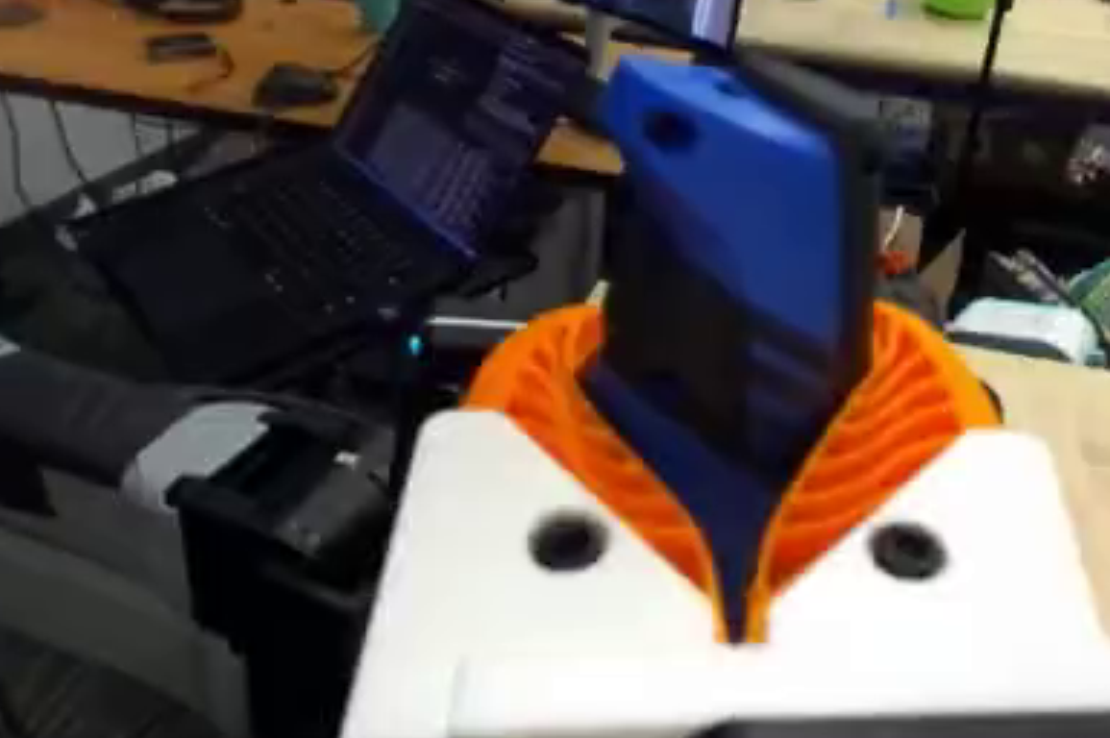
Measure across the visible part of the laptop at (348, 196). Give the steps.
Actual span ≈ 41.9 cm
Edges: (153, 340), (562, 40)
Span in the image = sqrt((562 - 153)^2 + (340 - 40)^2) = 507 px
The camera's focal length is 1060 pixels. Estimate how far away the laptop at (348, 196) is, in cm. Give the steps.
Depth = focal length * actual span / span in the image = 1060 * 41.9 / 507 = 87.6 cm
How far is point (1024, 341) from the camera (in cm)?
101.0
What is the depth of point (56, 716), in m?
1.506
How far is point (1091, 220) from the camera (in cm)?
239.2
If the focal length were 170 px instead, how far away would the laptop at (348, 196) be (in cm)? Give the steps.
Depth = focal length * actual span / span in the image = 170 * 41.9 / 507 = 14.0 cm
